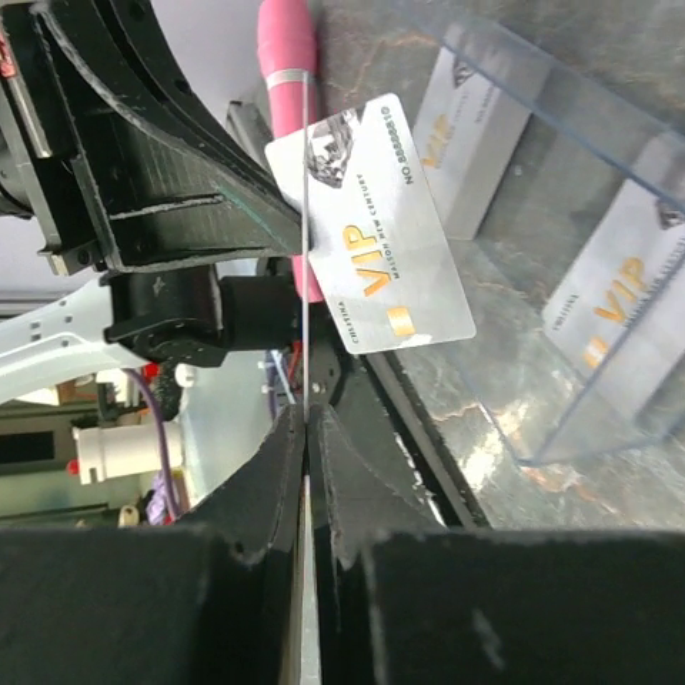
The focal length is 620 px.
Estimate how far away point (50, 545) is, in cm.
3.3
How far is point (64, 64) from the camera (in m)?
0.22
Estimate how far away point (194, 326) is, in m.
0.45
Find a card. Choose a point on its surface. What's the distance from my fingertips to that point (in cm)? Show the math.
Where the fingertips would meet: pixel (309, 416), depth ≈ 14.9 cm
Card: pixel (381, 263), depth ≈ 21.8 cm
Forward = object depth − fingertip depth = 21.8 − 14.9 = 6.9 cm
Right of the fingertips ≈ 2.5 cm
Down from the fingertips ≈ -4.6 cm
Total distance = √(forward² + right² + down²) = √(6.9² + 2.5² + (-4.6)²) = 8.7 cm
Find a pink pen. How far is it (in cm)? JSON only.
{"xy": [277, 63], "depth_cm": 46.9}
